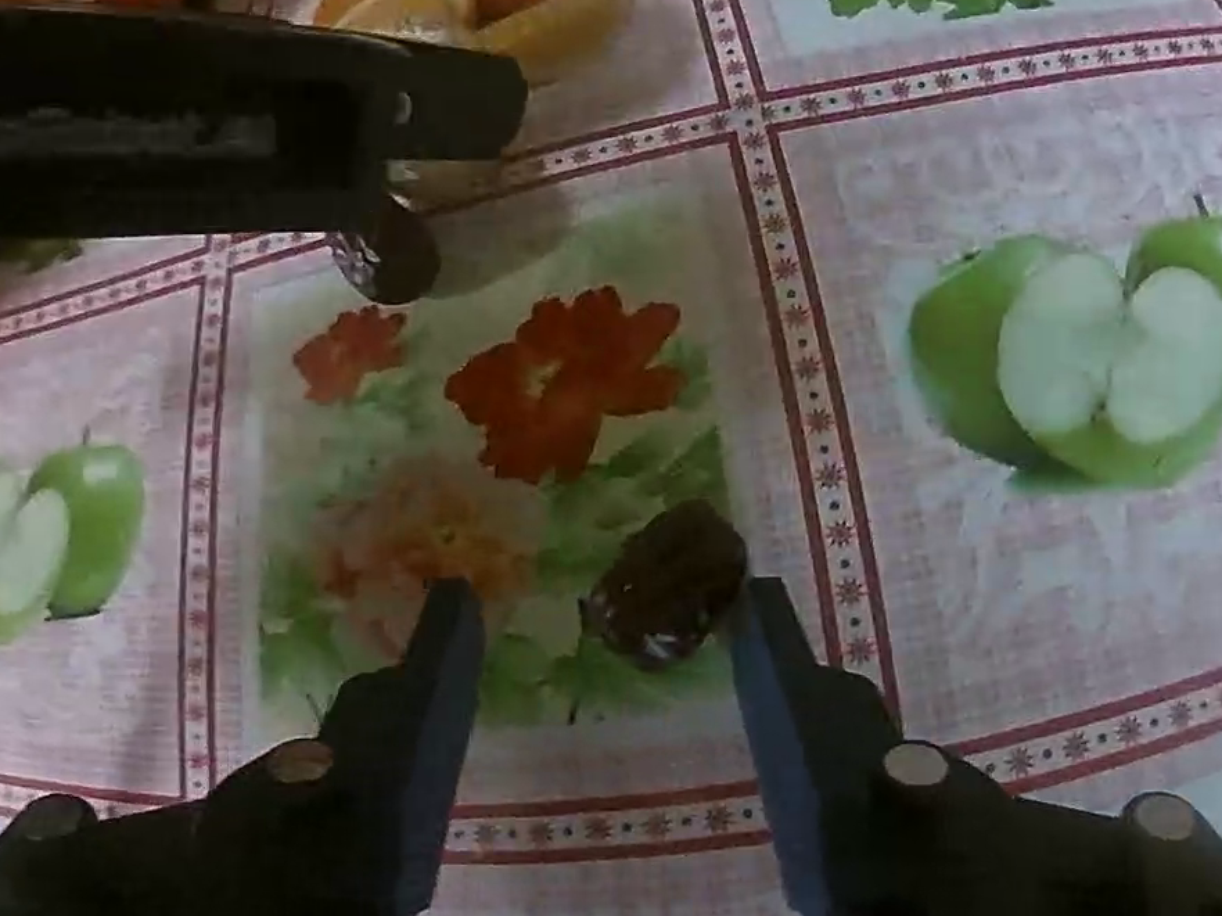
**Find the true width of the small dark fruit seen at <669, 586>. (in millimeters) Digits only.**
18

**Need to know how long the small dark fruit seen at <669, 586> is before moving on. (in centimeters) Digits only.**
2.5

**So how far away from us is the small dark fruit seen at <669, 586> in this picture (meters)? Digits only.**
0.117

